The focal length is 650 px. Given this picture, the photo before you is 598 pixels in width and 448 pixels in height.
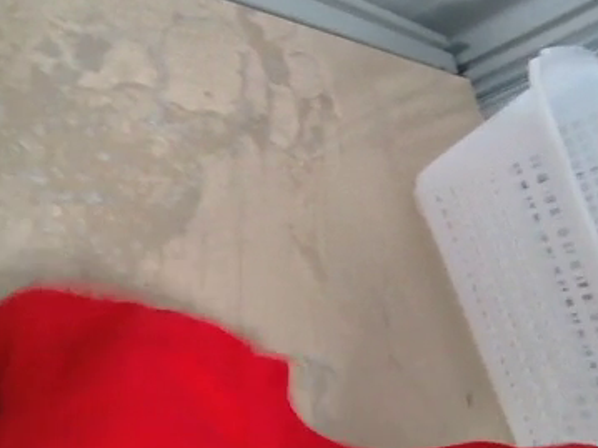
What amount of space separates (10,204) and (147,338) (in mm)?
61

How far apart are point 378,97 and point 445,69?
0.20 m

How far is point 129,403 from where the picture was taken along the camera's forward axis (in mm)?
185

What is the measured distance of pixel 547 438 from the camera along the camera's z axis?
0.42 metres

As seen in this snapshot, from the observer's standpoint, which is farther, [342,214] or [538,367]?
[538,367]

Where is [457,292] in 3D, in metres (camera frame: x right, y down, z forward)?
(0.107, 0.047, 0.445)

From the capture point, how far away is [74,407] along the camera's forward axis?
173 mm

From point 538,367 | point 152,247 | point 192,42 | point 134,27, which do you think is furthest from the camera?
point 538,367

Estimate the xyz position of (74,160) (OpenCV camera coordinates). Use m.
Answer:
(-0.080, -0.022, 0.229)

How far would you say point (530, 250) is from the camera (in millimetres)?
387

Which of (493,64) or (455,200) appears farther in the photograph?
(493,64)

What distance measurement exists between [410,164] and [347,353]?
182mm

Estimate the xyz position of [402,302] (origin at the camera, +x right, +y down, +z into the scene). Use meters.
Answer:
(0.061, 0.047, 0.387)

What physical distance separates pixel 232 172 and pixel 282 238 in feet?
0.13

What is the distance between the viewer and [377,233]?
15.39 inches

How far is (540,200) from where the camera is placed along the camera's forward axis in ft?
1.22

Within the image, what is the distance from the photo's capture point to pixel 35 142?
0.22 m

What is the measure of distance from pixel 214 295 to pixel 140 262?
0.124 feet

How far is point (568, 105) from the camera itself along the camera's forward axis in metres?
0.57

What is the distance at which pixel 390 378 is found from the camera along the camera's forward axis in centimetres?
34.9

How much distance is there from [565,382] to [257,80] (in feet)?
0.84

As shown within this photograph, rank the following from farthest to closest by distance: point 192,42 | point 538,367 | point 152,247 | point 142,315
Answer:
point 538,367 > point 192,42 > point 152,247 > point 142,315

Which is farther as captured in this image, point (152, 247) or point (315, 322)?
point (315, 322)
